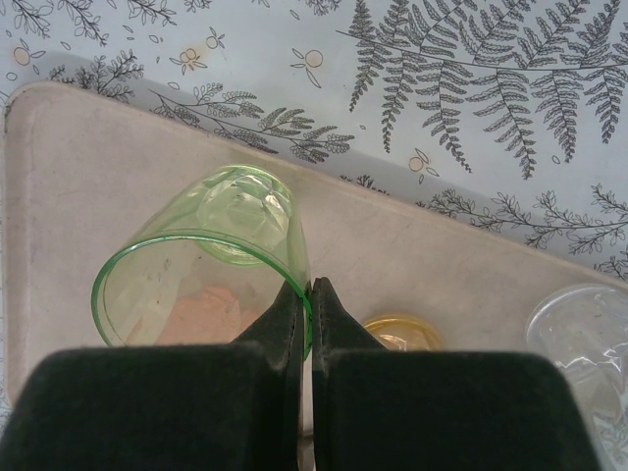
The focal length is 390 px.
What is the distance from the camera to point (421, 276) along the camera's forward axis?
0.22 m

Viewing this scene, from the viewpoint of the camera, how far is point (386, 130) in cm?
19.7

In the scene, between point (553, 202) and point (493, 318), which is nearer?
point (553, 202)

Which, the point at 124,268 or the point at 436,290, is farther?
the point at 436,290

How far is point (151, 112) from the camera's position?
207 millimetres

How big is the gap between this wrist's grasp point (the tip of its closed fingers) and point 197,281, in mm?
53

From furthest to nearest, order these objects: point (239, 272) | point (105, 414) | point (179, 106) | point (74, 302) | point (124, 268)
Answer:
point (74, 302)
point (179, 106)
point (239, 272)
point (124, 268)
point (105, 414)

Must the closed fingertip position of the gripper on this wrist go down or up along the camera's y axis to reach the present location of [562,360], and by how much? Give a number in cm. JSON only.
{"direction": "down", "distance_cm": 5.6}

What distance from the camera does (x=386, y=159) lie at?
202mm

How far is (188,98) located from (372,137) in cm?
9.9

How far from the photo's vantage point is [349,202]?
209 mm

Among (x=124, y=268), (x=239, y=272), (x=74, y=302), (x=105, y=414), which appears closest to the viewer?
(x=105, y=414)

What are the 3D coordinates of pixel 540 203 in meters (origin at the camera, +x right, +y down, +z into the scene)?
(0.117, -0.016, 0.199)

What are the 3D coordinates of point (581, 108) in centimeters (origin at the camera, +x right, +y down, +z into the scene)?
(12.6, -6.0, 18.1)

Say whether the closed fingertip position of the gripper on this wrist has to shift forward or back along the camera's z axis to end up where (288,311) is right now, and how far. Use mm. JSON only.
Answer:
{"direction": "back", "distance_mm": 47}

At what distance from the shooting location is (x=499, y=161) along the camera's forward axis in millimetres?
194

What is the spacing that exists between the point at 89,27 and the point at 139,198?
0.09 meters

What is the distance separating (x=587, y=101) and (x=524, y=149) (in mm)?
33

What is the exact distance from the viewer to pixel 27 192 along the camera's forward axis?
23.5cm

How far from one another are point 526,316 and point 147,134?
0.774 ft

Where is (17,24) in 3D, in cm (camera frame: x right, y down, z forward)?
(-15.8, -11.1, 20.2)

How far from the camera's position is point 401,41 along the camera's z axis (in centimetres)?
18.1

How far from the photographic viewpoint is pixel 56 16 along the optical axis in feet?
0.65

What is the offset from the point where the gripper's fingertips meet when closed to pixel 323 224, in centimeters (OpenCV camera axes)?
(0.6, -2.5, 6.6)

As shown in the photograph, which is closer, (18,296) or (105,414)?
(105,414)

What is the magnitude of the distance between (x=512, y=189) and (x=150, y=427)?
0.21 m

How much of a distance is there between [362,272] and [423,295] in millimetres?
38
